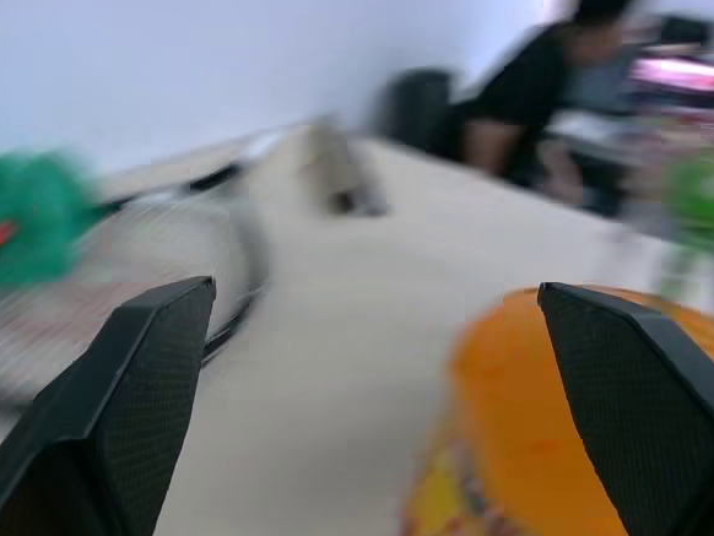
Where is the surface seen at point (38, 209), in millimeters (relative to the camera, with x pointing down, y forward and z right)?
(-53, 425, -284)

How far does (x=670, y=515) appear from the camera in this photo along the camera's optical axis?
0.212 feet

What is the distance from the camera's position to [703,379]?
0.065 meters

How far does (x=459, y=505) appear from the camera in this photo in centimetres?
16.3

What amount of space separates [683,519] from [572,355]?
0.034 meters

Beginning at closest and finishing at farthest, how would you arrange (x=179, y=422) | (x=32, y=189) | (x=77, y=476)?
(x=77, y=476) < (x=179, y=422) < (x=32, y=189)

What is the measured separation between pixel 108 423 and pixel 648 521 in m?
0.073

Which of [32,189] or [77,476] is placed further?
[32,189]

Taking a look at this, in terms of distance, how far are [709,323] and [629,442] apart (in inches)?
5.59

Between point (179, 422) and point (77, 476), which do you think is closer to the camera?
point (77, 476)

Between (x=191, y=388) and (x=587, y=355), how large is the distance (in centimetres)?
7.1

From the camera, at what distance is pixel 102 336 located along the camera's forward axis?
0.223 feet

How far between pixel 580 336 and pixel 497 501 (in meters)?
0.071

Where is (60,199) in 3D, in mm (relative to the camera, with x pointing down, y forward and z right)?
(-62, 429, -267)

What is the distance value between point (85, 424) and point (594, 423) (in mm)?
76

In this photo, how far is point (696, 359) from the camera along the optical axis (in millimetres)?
68

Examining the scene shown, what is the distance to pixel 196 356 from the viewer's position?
0.307ft

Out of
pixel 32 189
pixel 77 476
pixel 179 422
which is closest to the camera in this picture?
pixel 77 476

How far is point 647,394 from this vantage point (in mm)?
70

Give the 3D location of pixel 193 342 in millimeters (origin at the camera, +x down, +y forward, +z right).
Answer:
(14, 90, -31)

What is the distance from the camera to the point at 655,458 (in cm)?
6.8

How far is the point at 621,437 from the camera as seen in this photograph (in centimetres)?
7.5
